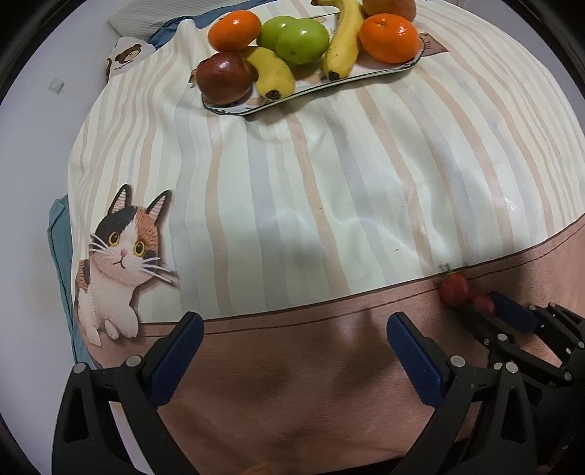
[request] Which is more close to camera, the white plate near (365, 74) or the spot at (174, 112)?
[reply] The white plate near (365, 74).
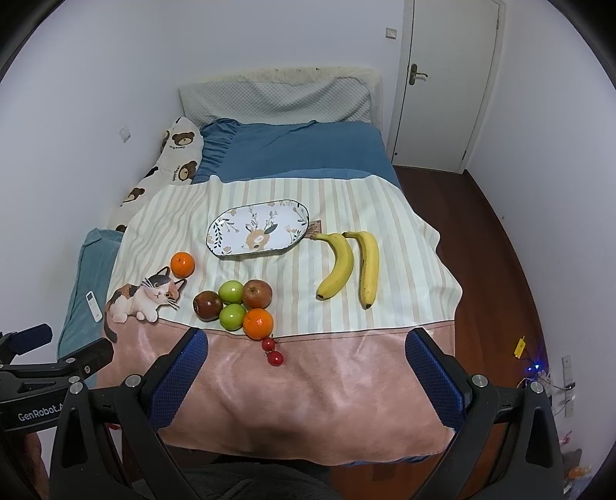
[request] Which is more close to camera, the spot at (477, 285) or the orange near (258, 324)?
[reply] The orange near (258, 324).
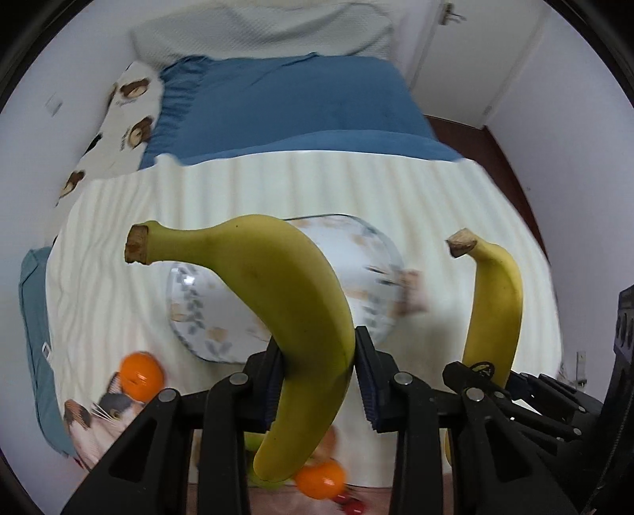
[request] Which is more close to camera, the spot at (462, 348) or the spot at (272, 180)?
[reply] The spot at (462, 348).
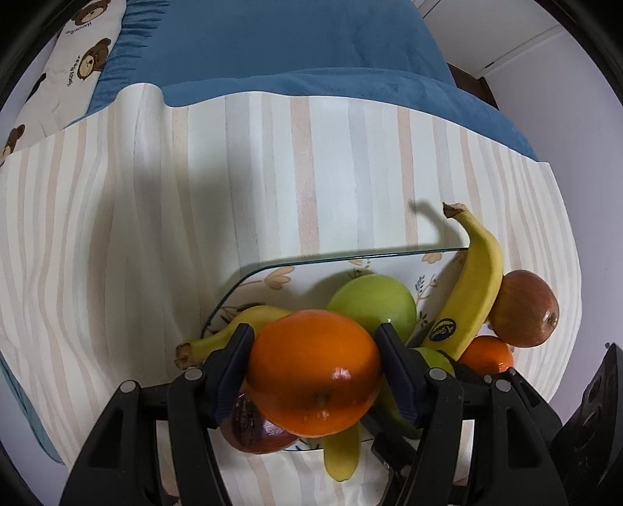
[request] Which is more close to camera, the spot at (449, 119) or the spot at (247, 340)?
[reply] The spot at (247, 340).
